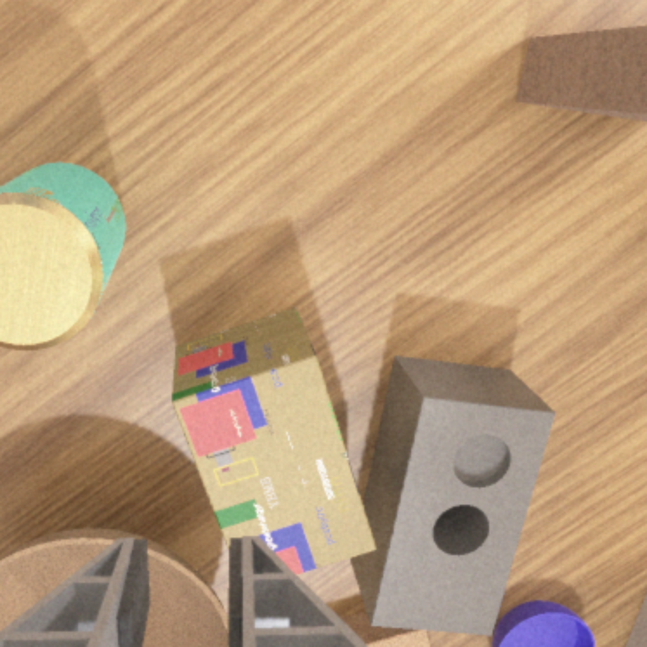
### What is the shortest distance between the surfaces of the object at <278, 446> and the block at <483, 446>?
1.3 centimeters

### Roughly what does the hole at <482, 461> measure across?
3.1 centimeters

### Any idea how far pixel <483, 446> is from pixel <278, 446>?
11.8 centimeters

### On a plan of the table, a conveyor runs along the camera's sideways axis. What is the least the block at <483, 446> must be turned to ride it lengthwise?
80°

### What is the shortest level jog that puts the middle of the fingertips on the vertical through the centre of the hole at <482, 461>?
18.6 centimeters

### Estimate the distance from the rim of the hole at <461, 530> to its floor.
4.0 centimeters

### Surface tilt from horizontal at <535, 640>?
0°

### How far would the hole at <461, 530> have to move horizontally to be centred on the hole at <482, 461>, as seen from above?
4.2 centimeters

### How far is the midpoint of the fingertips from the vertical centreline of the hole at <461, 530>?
20.8 centimeters

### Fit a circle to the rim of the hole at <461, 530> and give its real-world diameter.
3.2 centimeters

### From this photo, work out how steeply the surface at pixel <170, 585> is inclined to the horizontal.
46°

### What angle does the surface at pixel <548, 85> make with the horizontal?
90°

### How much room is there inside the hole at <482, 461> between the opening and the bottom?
0.8 centimeters

